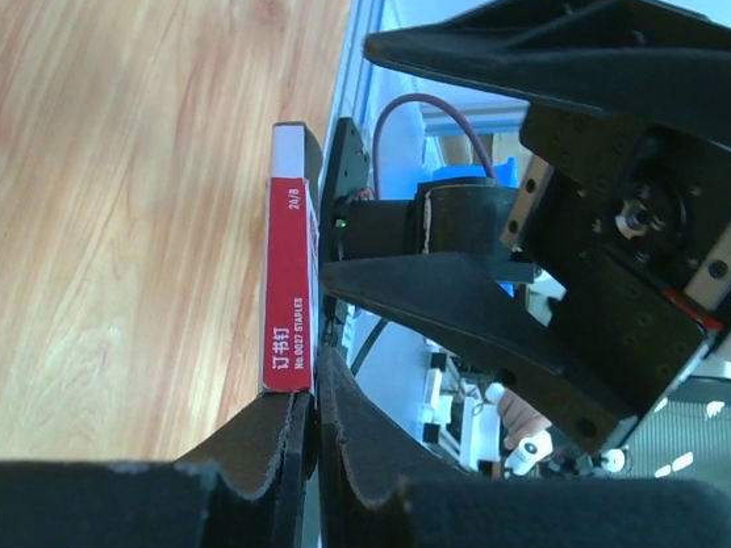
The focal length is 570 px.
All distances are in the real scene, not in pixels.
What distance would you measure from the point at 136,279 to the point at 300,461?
7.67 inches

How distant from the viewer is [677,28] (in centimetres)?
16.9

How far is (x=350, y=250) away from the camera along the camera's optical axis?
1.452 feet

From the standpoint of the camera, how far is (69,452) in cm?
20.8

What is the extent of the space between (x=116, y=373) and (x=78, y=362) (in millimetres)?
23

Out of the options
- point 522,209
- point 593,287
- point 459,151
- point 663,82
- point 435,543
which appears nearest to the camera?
point 435,543

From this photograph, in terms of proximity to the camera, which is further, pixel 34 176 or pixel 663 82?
pixel 34 176

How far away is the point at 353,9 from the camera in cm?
51.1

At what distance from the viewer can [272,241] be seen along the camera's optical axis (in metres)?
0.137

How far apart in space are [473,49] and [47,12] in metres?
0.149

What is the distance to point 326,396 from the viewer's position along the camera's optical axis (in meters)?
0.104

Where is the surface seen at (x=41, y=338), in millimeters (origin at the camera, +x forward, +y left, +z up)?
(195, 118, -23)

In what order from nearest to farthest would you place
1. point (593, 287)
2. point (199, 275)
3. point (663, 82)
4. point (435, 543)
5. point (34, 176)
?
point (435, 543) → point (663, 82) → point (34, 176) → point (593, 287) → point (199, 275)

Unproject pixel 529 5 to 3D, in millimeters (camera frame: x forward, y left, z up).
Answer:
(192, -53, 88)

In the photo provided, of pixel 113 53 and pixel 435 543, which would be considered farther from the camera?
pixel 113 53

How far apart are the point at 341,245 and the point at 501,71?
0.287m

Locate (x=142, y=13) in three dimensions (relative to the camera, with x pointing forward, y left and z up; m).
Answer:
(0.243, 0.098, 0.114)

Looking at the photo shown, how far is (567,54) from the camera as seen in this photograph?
0.162 metres

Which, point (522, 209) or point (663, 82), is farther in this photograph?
point (522, 209)

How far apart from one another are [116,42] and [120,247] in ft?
0.278

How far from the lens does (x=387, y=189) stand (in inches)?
24.42

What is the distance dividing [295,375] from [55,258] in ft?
0.447

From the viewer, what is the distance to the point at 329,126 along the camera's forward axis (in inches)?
18.17
